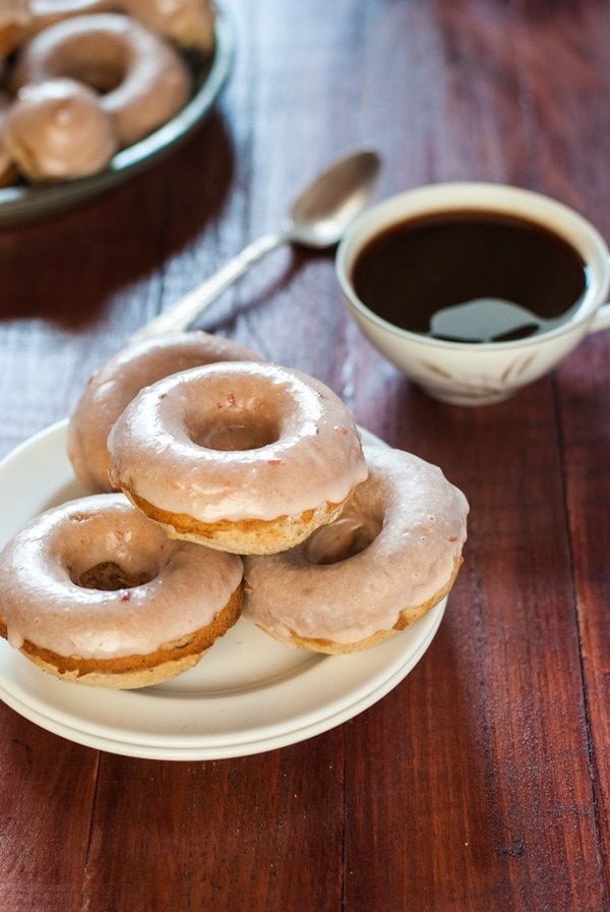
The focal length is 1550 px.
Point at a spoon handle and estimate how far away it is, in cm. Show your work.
Pixel: (207, 290)
Opposite edges: (130, 341), (283, 233)
Apparent size = sqrt((283 - 130)^2 + (341 - 233)^2) = 187 px
True size ≈ 6.8 cm
Distance = focal length * true size / apparent size = 1550 * 6.8 / 187 = 56.4 cm
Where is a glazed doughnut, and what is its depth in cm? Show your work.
Pixel: (238, 455)
Opposite edges: (108, 447), (364, 461)
Apparent size = sqrt((364 - 108)^2 + (461 - 447)^2) = 256 px
True size ≈ 6.9 cm
Distance = focal length * true size / apparent size = 1550 * 6.9 / 256 = 41.8 cm
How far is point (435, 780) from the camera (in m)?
0.431
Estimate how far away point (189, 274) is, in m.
0.589
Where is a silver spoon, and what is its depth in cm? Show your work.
Pixel: (296, 227)
Opposite edges: (133, 341), (379, 164)
Apparent size = sqrt((379 - 133)^2 + (341 - 164)^2) = 303 px
True size ≈ 11.8 cm
Distance = focal length * true size / apparent size = 1550 * 11.8 / 303 = 60.4 cm
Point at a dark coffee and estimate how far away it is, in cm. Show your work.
Pixel: (466, 268)
Opposite edges: (352, 272), (584, 264)
Apparent size = sqrt((584 - 352)^2 + (272 - 264)^2) = 232 px
True size ≈ 8.0 cm
Distance = focal length * true size / apparent size = 1550 * 8.0 / 232 = 53.4 cm
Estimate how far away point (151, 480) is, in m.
0.410
